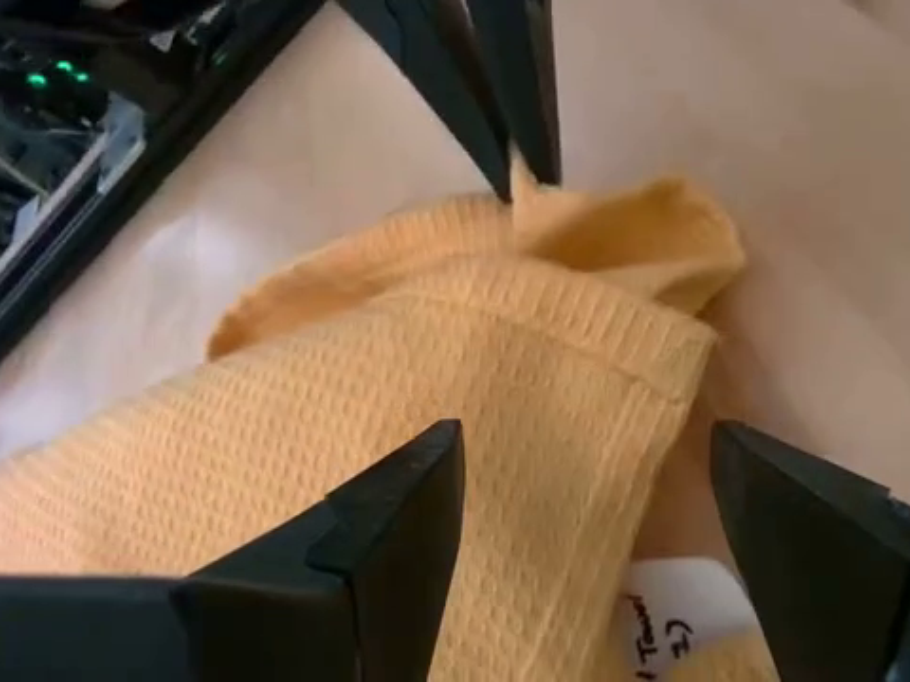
Check whether the white label at 670,637 lies right of the TCP.
[A] No
[B] Yes
Answer:
[B] Yes
Need depth of the white label at 670,637 from the camera.
[A] 12.6 cm
[B] 6.2 cm
Answer:
[A] 12.6 cm
In the wrist cam view, is the white label at 670,637 up or down from where the gripper points, and by how much?
[A] up: 4.4 cm
[B] down: 4.4 cm
Answer:
[B] down: 4.4 cm
